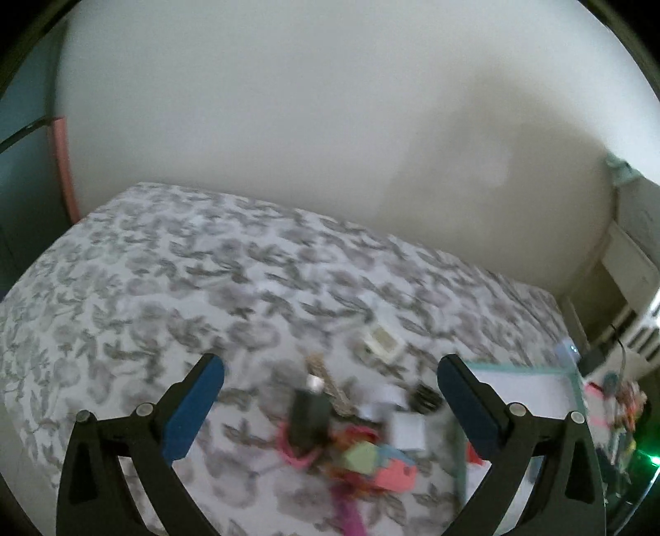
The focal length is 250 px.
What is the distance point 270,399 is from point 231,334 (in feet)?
0.323

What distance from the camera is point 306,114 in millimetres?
440

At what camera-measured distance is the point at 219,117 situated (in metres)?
0.472

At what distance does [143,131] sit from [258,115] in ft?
1.394

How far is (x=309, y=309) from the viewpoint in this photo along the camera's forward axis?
1.137 ft

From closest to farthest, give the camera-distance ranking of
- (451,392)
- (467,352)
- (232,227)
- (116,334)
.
(451,392)
(116,334)
(467,352)
(232,227)

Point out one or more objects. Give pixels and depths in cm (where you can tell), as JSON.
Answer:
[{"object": "plain cream wall", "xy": [288, 123], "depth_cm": 46.0}, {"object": "grey floral-print bedspread", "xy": [173, 289], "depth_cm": 33.1}, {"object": "pink vertical strip", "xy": [64, 172]}]

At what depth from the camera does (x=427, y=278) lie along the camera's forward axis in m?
0.433

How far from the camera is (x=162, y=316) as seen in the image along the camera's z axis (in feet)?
0.962

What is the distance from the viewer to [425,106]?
0.372 meters

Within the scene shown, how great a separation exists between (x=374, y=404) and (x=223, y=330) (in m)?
0.202

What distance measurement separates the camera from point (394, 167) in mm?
474

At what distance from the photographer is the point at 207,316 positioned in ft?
1.014

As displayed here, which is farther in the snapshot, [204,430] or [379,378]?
[379,378]

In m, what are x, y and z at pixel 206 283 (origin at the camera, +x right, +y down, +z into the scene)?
(-0.184, 0.000, 0.352)

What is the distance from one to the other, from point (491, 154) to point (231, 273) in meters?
0.543

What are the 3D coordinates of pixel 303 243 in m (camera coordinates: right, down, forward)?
(-0.045, -0.072, 0.456)

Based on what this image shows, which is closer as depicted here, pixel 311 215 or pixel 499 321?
pixel 499 321
